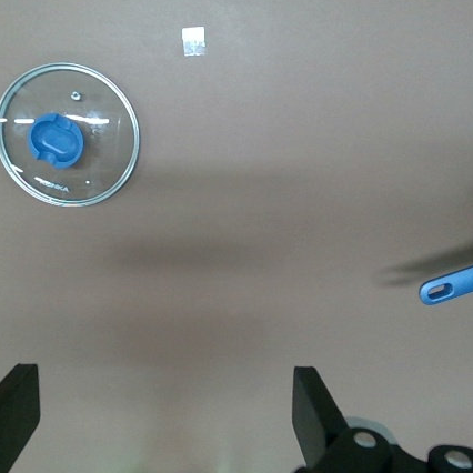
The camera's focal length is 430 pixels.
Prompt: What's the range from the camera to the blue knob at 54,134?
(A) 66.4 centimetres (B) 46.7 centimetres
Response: B

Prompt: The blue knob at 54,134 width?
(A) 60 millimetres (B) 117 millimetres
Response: A

